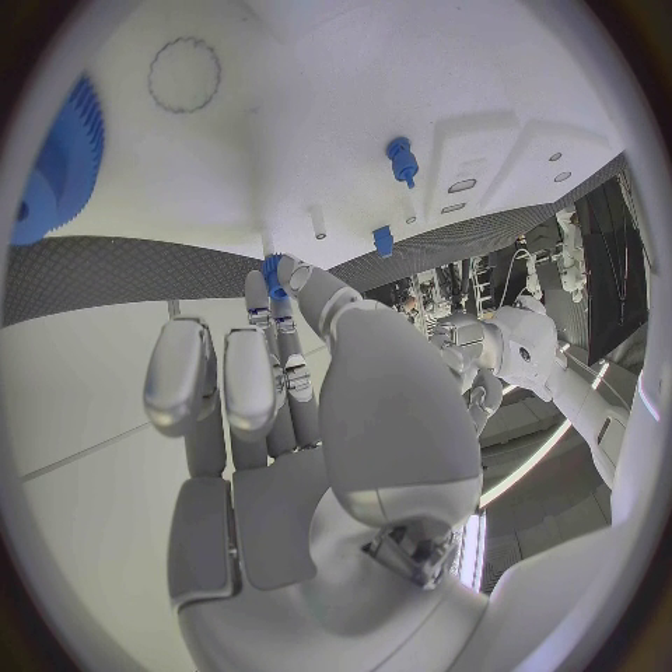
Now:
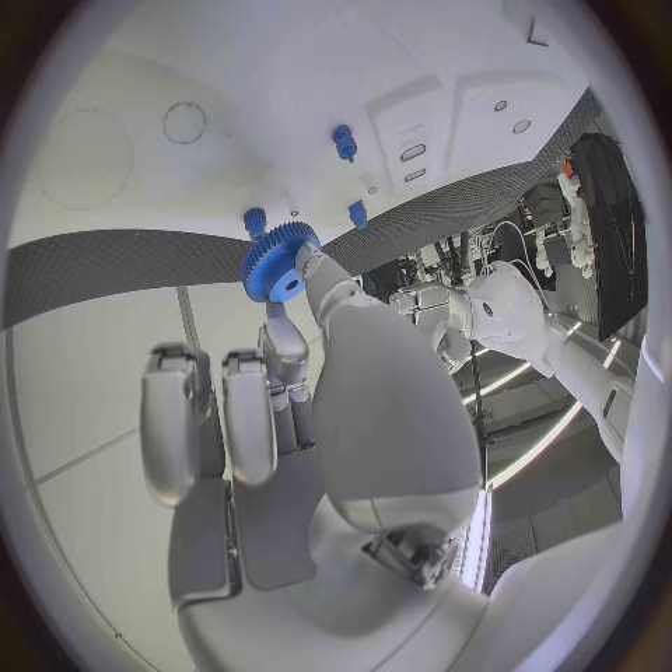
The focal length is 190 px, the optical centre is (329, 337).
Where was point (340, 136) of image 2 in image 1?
[398, 151]
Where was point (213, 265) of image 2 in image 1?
[209, 280]
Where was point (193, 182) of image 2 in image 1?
[192, 178]
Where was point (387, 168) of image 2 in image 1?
[430, 197]
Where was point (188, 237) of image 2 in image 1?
[181, 249]
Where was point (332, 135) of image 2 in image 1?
[388, 147]
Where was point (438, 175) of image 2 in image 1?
[473, 210]
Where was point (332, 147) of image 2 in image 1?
[385, 163]
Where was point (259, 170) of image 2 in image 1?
[287, 173]
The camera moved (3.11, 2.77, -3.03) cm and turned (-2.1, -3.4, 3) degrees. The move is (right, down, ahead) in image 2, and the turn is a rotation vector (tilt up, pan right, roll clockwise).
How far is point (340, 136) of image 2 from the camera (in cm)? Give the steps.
Same point in image 1: (398, 151)
Lens distortion: too large to triangulate
Depth by eye ≈ 10.5 cm
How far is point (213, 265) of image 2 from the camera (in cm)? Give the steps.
Same point in image 1: (209, 280)
Lens distortion: too large to triangulate
Depth by eye ≈ 23.4 cm
